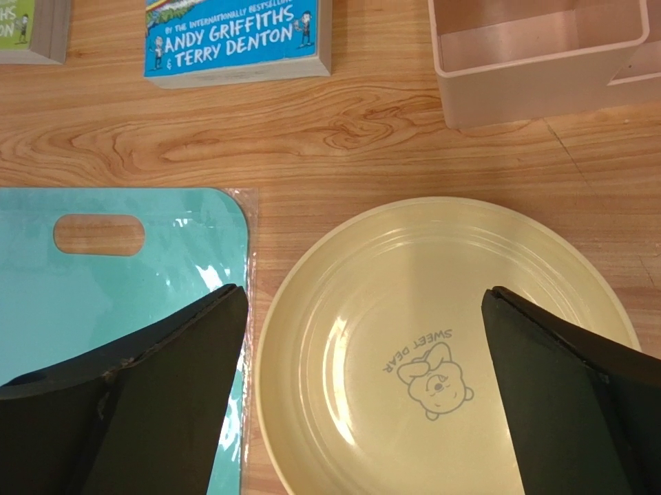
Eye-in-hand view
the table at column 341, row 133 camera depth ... 29 cm
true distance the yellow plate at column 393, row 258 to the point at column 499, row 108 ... 10 cm
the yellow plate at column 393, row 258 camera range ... 26 cm
